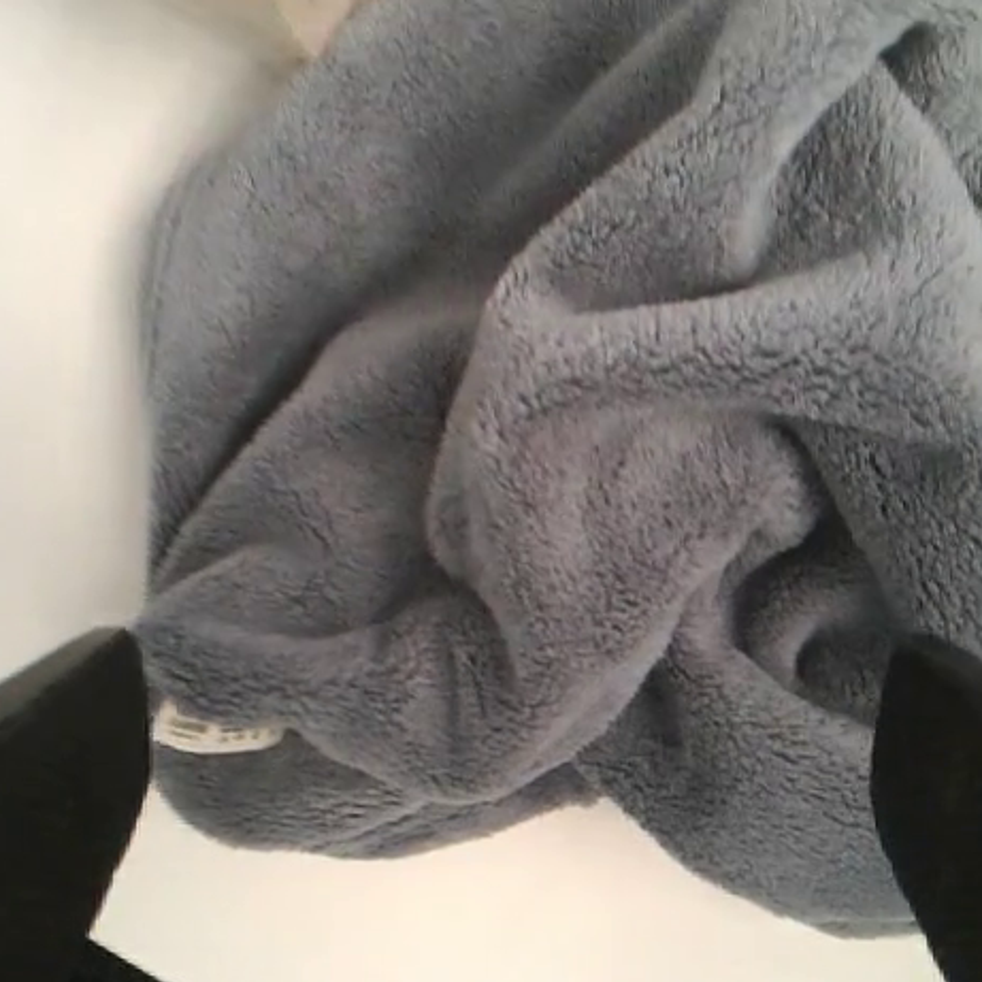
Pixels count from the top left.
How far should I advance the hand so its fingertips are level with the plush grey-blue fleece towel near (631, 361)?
0.069 meters from the fingertips.
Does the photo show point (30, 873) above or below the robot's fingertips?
In the photo, point (30, 873) is below the robot's fingertips.
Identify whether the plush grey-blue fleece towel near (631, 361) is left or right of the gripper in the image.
I'd say right.
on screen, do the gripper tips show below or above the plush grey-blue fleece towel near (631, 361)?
The gripper tips appear below the plush grey-blue fleece towel near (631, 361) in the picture.
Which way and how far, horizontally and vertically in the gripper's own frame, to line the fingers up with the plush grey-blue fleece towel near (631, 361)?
You'd move 0.022 meters right and 0.029 meters up.
